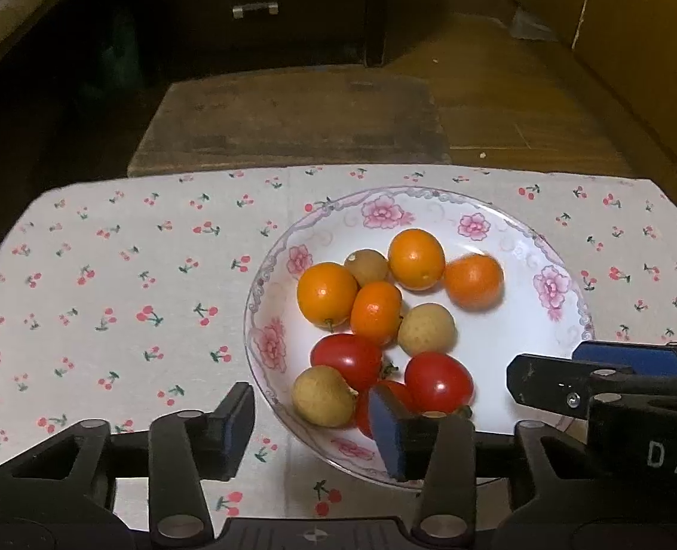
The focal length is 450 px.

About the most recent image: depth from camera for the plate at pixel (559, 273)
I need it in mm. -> 240
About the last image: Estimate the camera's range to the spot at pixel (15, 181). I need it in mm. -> 411
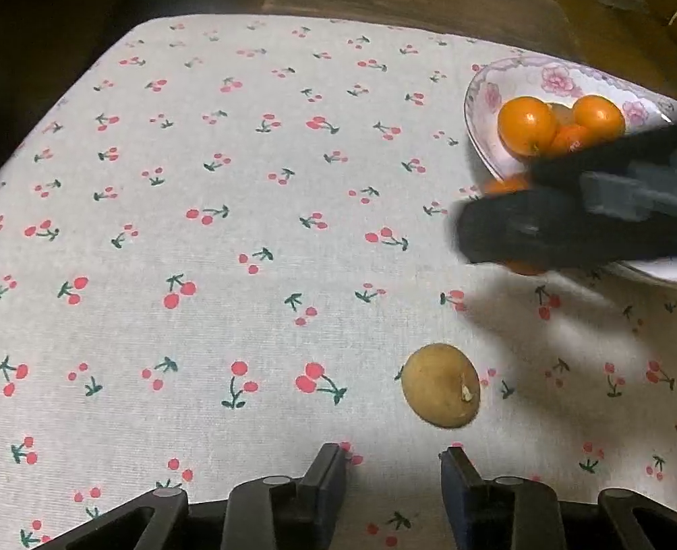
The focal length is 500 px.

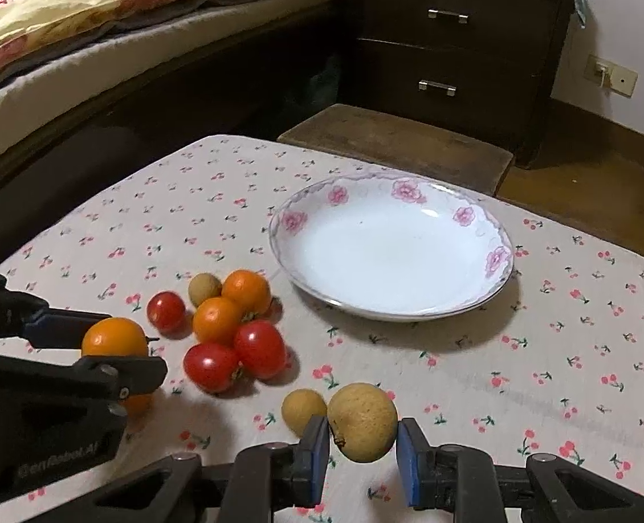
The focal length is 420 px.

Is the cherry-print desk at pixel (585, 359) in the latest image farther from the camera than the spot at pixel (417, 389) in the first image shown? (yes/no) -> Yes
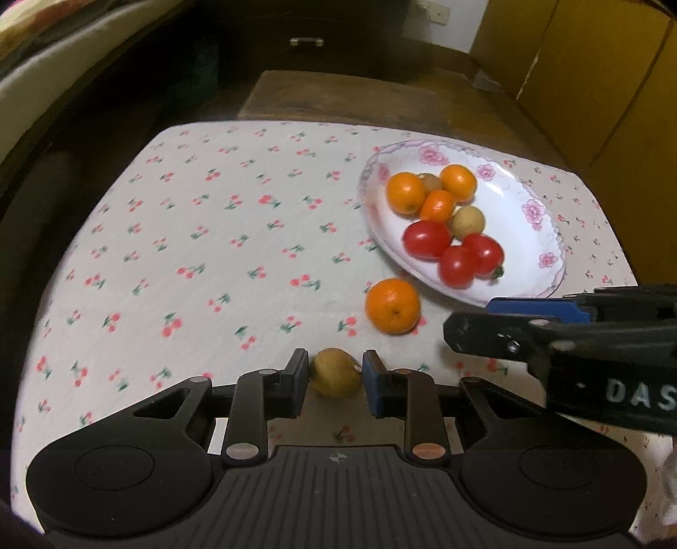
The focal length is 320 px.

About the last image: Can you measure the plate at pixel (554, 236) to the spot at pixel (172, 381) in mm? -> 316
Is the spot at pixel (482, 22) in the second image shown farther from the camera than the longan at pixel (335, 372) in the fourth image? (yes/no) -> Yes
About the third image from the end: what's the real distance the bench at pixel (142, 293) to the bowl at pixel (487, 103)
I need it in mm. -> 206
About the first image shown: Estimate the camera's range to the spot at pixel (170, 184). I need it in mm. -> 333
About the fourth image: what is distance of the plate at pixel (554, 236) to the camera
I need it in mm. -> 231
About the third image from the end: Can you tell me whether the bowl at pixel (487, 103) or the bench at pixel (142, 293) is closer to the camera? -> bench
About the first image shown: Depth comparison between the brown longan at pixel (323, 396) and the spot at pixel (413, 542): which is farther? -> brown longan at pixel (323, 396)
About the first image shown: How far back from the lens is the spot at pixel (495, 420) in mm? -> 210
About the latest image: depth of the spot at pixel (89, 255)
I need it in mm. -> 198
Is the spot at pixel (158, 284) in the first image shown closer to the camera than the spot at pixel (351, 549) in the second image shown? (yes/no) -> No
